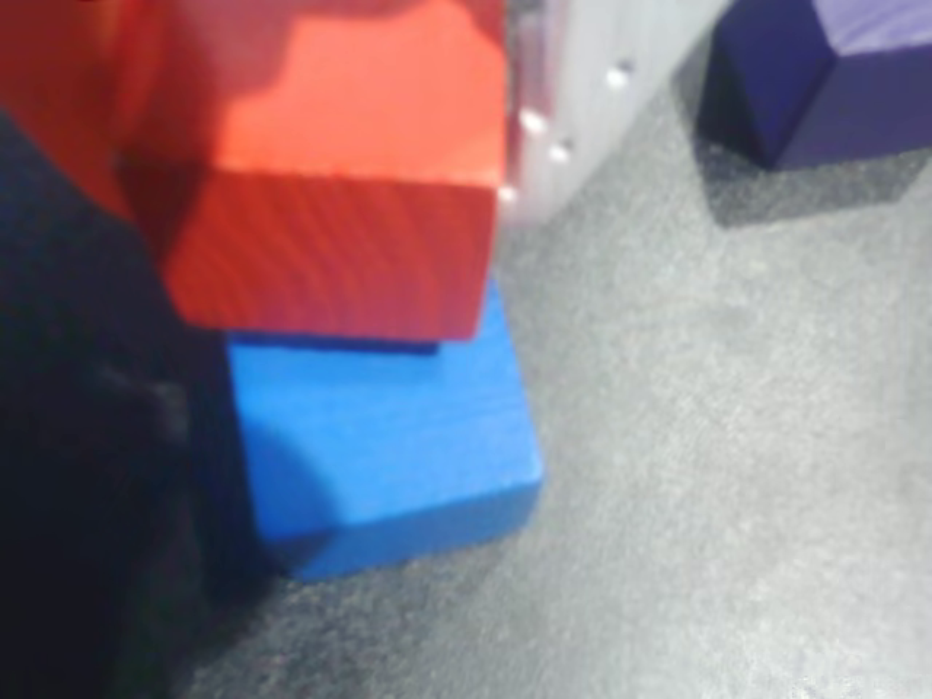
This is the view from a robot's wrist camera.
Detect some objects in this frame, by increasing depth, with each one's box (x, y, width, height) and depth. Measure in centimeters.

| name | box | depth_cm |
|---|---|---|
| blue wooden block | [227, 290, 315, 290] | 10.6 |
| purple wooden block | [700, 0, 232, 167] | 13.8 |

